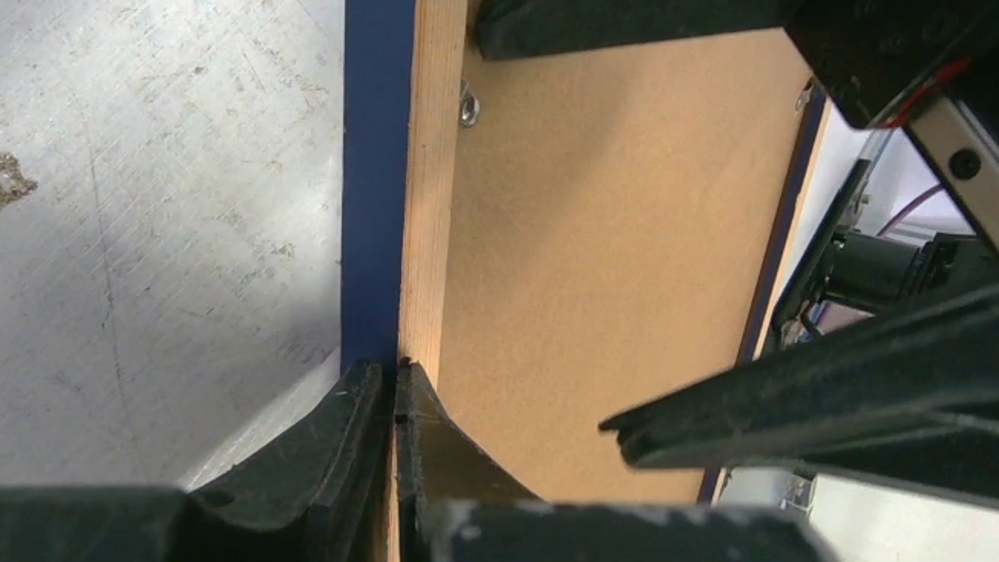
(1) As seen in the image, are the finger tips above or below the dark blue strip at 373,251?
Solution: Below
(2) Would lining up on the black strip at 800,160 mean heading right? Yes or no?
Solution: Yes
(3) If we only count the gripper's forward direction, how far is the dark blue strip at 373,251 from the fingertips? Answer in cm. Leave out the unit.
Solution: 1.6
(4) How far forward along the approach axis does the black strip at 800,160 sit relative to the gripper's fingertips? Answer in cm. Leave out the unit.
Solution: 20.5
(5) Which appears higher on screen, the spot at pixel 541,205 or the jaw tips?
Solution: The spot at pixel 541,205
